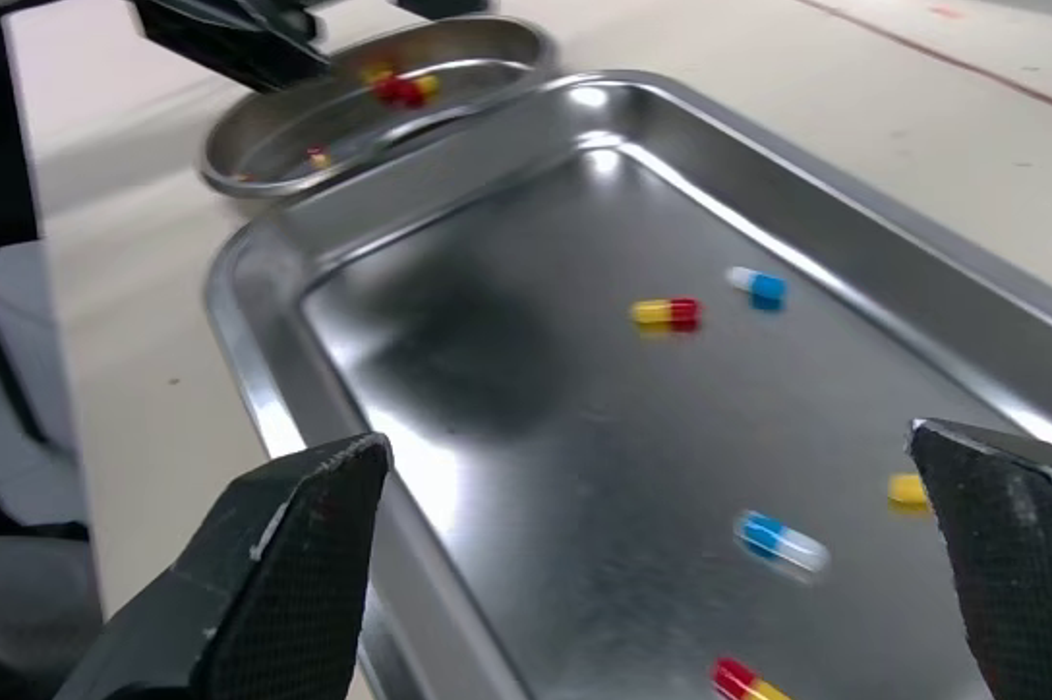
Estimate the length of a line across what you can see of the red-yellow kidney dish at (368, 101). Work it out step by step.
True span ≈ 17.7 cm
Edge pixels: (205, 178), (533, 25)
Apparent span = √((533 − 205)² + (178 − 25)²) = 362 px
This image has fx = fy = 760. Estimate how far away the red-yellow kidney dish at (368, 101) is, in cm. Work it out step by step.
Distance = focal length × true span / apparent span = 760 × 17.7 / 362 = 37.2 cm
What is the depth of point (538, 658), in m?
0.189
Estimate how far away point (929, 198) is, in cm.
28.0
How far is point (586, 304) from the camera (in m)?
0.274
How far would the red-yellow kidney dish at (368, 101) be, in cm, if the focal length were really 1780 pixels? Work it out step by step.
Distance = focal length × true span / apparent span = 1780 × 17.7 / 362 = 87.0 cm
